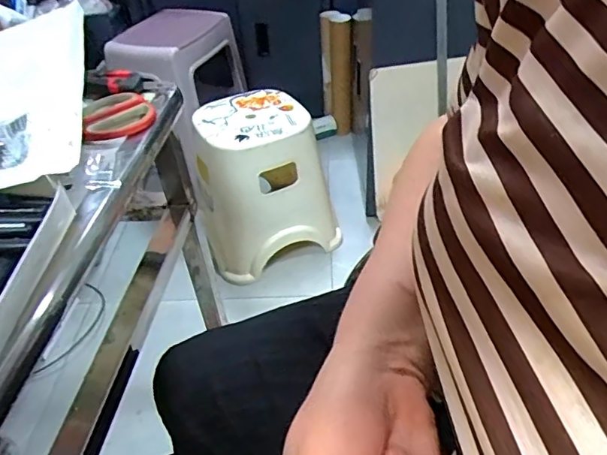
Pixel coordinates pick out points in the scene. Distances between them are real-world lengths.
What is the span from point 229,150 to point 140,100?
550 millimetres

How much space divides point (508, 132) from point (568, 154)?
0.090 ft

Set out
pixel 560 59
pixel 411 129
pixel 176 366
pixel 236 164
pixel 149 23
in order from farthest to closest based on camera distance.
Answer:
1. pixel 149 23
2. pixel 411 129
3. pixel 236 164
4. pixel 176 366
5. pixel 560 59

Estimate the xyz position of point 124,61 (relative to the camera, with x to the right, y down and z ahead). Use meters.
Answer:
(-0.492, -0.457, 1.385)

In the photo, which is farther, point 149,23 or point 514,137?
point 149,23

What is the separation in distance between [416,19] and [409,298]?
974 millimetres

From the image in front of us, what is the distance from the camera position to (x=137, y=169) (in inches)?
19.17

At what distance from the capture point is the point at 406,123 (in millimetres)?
1253

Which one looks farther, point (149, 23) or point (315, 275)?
point (149, 23)

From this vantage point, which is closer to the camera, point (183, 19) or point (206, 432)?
point (206, 432)

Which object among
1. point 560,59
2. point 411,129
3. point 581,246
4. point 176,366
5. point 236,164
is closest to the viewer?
point 581,246

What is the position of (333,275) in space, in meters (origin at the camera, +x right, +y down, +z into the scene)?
(0.080, 0.127, 1.320)

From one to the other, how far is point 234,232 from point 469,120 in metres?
1.06

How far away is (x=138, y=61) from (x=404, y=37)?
2.346 feet

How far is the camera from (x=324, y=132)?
1804mm

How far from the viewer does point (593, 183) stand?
14.9 centimetres

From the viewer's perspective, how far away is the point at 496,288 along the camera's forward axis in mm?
169

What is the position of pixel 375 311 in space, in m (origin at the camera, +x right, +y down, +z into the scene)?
(0.040, 0.047, 0.279)

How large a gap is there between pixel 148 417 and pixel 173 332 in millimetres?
257

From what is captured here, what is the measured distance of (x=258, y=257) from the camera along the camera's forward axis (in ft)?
4.15

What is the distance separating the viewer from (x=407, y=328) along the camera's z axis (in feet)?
0.90

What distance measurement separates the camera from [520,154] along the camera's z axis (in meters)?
0.18

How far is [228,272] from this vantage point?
4.298ft
